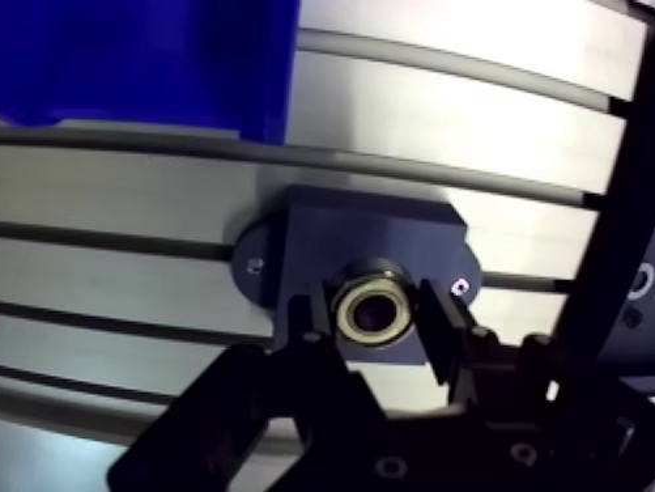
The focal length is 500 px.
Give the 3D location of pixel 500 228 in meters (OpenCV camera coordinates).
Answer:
(0.084, -0.009, 0.234)

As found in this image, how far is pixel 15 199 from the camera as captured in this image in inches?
8.20

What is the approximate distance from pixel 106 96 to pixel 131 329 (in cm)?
13.4

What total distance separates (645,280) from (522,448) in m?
0.217

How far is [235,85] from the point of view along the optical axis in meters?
0.173

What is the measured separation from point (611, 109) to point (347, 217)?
152 mm

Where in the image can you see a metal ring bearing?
(373, 310)

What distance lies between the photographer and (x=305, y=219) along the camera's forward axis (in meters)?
0.197

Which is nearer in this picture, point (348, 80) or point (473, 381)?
point (473, 381)

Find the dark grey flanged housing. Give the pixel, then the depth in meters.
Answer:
[356, 236], 0.201 meters

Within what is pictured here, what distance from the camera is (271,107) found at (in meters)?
0.136

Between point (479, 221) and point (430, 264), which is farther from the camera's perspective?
point (479, 221)

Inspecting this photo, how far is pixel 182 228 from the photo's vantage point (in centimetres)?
22.3

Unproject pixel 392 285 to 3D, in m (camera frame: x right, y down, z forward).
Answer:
(0.024, 0.014, 0.180)

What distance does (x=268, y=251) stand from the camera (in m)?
0.219

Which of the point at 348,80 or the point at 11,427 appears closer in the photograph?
the point at 348,80

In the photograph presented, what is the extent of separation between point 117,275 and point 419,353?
0.493 feet

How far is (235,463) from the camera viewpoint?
116 mm

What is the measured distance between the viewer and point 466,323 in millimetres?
147
